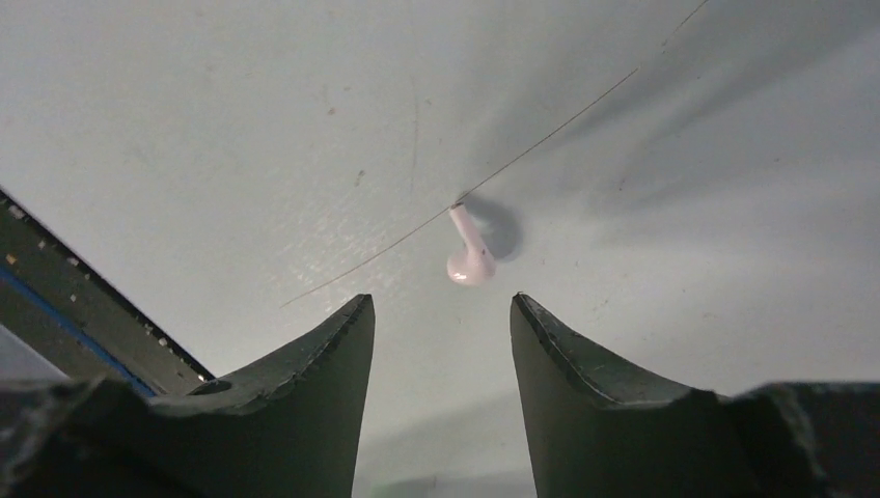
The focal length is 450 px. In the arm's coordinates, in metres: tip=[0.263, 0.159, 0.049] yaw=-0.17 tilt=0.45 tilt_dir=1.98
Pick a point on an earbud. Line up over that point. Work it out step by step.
Earbud: pixel (468, 264)
Where the gripper would land: (462, 256)
Offset right in the image ~ 0.002 m
Offset up in the image ~ -0.003 m
Image right, in the arm's axes = (cos(yaw), sin(yaw)) = (cos(-0.17), sin(-0.17)) = (0.986, -0.169)
Image up, in the arm's axes = (-sin(yaw), cos(yaw)) = (0.169, 0.986)
Move = offset right * image right + offset up * image up = 0.002 * (0.986, -0.169) + (-0.003) * (0.169, 0.986) = (0.001, -0.003) m
New position = tip + move = (0.263, 0.159) + (0.001, -0.003) = (0.264, 0.156) m
Distance to move = sqrt(0.001**2 + (-0.003)**2) = 0.003 m
Already lined up (within 0.02 m)? 0.003 < 0.02, so yes
